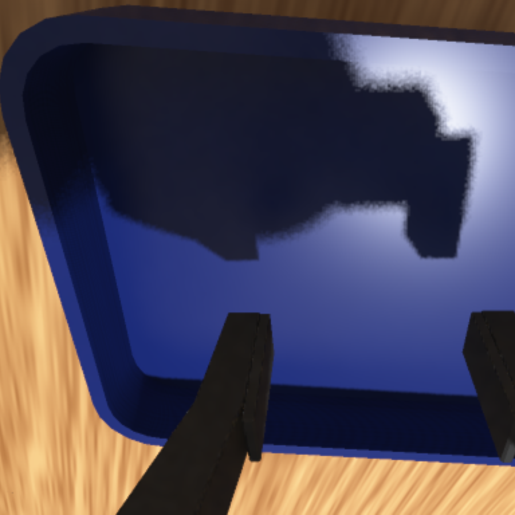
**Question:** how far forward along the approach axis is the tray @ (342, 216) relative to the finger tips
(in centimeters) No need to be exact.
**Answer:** Still 3cm.

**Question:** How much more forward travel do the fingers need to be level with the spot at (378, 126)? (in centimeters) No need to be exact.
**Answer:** The spot at (378, 126) is 3cm ahead.

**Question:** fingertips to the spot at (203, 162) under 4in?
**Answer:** Yes.

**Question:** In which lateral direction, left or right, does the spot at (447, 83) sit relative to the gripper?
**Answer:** Right!

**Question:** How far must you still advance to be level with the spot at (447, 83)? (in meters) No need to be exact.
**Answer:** Approx. 0.03m.

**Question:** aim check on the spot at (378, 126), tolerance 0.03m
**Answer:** No.

